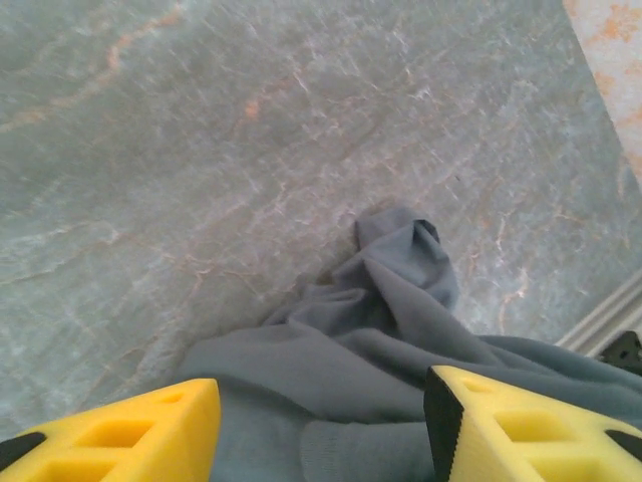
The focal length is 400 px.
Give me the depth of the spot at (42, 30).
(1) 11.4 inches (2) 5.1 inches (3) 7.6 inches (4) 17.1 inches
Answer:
1
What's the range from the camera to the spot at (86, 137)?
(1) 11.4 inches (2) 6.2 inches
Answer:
1
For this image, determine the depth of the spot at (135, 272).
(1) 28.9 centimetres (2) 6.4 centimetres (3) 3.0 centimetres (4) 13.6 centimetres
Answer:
1
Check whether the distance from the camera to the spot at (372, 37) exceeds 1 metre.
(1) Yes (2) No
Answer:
2
